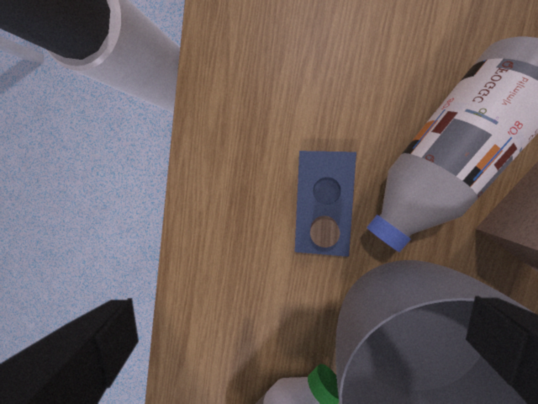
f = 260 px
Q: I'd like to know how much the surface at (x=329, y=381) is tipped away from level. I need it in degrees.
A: 90
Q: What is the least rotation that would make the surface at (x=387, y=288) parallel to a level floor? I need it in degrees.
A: 88
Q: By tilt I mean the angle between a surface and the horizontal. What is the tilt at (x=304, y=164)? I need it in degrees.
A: 0
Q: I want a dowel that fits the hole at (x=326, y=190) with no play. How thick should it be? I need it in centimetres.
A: 2.4
